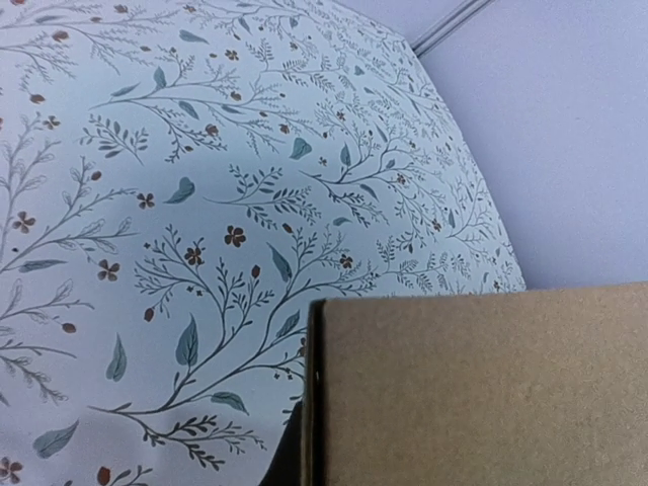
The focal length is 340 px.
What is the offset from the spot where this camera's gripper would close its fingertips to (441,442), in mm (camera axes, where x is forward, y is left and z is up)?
(-50, -17, 23)

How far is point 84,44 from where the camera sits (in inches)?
8.30

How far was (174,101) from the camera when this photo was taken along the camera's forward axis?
250 millimetres

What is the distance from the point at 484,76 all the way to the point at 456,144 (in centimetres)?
20.8

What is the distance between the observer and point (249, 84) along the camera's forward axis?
0.311m

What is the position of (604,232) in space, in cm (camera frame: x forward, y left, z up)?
(49.3, -52.8, 1.1)

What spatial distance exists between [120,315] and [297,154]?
209 mm

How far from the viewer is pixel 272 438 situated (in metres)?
0.071

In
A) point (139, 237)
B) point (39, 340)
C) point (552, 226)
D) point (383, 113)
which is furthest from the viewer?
point (552, 226)

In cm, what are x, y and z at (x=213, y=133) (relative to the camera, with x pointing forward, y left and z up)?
(26.3, 8.8, 8.6)

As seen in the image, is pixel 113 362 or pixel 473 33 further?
pixel 473 33

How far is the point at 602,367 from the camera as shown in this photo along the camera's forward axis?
0.155 ft

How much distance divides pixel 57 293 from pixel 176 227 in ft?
0.296

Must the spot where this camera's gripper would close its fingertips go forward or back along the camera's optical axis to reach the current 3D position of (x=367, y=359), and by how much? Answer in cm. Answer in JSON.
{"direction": "back", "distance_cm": 4.0}

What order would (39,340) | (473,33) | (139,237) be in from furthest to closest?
(473,33) → (139,237) → (39,340)

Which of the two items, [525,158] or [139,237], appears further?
[525,158]

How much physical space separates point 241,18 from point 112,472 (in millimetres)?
441

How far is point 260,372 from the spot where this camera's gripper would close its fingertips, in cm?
13.4

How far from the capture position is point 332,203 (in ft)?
1.046

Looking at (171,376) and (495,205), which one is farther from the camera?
(495,205)

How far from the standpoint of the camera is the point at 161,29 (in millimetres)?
266

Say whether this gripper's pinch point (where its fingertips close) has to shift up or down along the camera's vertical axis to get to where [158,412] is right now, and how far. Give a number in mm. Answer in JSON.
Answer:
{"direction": "down", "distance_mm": 47}

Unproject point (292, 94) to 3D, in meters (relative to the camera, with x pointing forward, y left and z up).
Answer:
(0.345, 0.031, 0.153)

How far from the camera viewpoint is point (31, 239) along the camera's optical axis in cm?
15.2

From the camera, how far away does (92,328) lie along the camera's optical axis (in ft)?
0.527

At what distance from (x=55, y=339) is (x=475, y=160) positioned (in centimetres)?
75.0

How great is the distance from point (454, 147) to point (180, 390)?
571 millimetres
